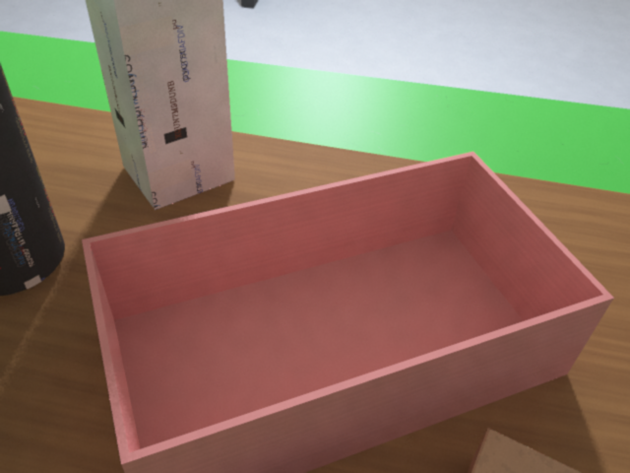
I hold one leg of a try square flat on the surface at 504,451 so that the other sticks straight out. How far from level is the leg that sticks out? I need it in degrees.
90 degrees
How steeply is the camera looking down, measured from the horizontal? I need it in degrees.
44 degrees
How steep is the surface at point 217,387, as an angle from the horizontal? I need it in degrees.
0 degrees
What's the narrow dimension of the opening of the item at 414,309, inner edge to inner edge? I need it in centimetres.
9 cm
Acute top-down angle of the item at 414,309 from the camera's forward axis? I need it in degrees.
66 degrees
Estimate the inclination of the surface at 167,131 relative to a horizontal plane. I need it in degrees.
90 degrees
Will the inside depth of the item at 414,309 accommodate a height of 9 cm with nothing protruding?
no
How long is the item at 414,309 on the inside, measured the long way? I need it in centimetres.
18 cm
